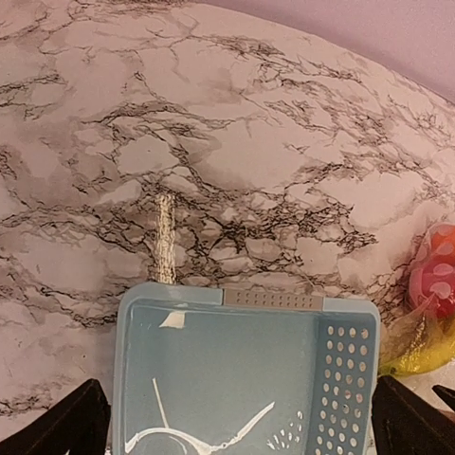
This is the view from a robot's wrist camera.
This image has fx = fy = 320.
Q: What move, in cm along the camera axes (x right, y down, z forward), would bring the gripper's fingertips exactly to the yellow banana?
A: (25.1, 7.9, 23.2)
